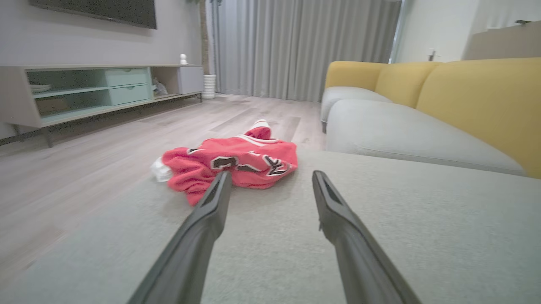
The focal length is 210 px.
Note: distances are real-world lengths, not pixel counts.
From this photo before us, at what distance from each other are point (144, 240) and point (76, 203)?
0.914 m

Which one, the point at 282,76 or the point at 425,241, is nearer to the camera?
the point at 425,241

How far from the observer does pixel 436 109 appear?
122.1 cm

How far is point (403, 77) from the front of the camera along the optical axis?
1.769 m

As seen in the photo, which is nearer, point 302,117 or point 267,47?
point 302,117

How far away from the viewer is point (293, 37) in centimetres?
334.1

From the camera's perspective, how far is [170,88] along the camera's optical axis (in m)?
2.481

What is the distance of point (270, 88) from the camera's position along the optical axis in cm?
371.6

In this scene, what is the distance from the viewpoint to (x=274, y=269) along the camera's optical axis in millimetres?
204

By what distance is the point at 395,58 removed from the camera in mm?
2875

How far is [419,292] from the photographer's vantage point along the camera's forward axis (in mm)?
185

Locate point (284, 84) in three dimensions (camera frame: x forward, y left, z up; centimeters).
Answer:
(364.1, -23.9, 136.4)

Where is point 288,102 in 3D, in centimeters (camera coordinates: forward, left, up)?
(332.7, -27.9, 94.5)

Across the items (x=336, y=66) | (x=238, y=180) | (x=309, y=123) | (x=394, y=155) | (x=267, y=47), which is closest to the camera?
(x=238, y=180)

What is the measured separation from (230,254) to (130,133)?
1817 millimetres

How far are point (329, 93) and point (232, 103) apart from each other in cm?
150.2

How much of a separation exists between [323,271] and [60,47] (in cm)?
236.3

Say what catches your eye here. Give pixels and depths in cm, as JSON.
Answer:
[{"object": "low TV cabinet", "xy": [97, 90], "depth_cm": 165.2}, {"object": "garment", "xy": [237, 162], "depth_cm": 28.9}]
